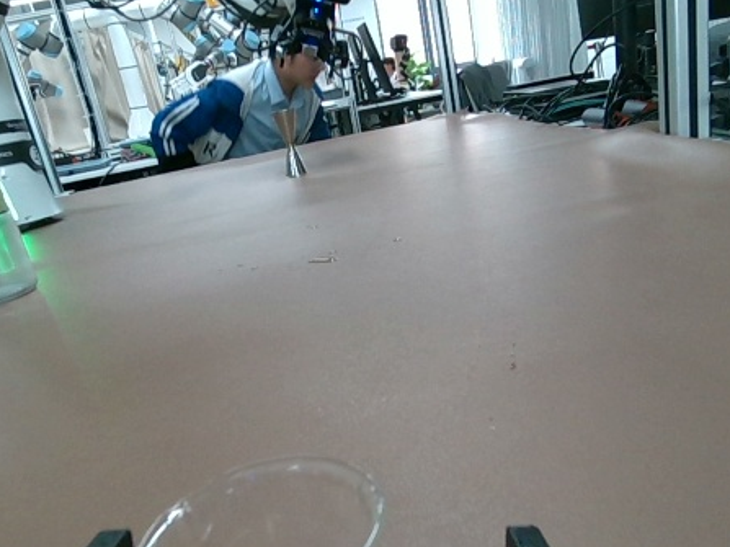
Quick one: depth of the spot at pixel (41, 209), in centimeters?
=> 114.7cm
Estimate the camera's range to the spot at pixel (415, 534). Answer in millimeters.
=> 201mm
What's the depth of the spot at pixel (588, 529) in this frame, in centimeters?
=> 18.8cm
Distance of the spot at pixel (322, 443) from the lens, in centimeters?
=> 26.7cm
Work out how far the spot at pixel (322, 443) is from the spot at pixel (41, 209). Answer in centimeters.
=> 106.5cm
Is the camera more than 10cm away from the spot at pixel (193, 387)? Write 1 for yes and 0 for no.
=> 1
